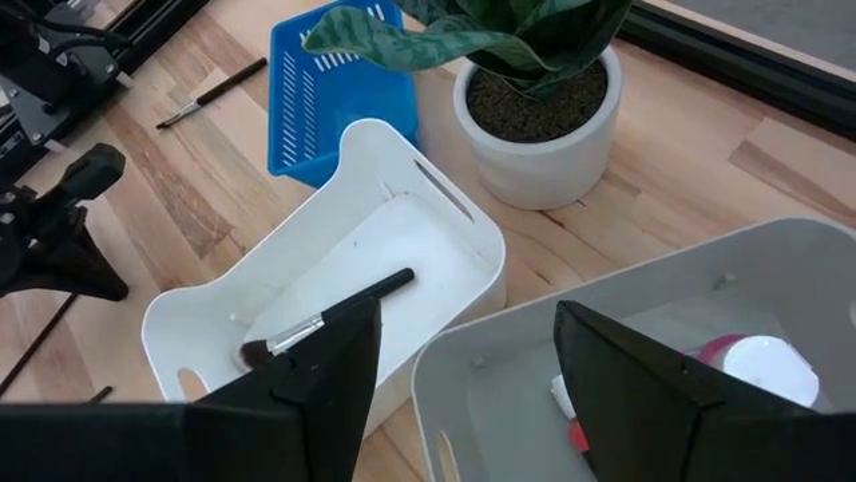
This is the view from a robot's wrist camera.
Prompt: Looking at this frame, how far are the fingertips from the white cap at (749, 368)?
(A) 21.9 cm
(B) 11.1 cm
(C) 43.6 cm
(D) 86.4 cm
Response: B

